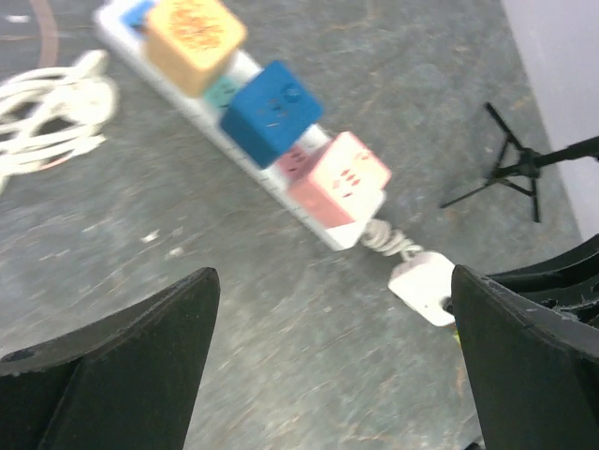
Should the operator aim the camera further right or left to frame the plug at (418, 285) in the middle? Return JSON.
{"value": "right"}
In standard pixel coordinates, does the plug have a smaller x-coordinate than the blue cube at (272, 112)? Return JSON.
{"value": "no"}
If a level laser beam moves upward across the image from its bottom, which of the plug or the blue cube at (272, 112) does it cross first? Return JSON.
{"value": "the plug"}
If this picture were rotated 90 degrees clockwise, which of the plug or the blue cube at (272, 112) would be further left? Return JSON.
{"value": "the plug"}
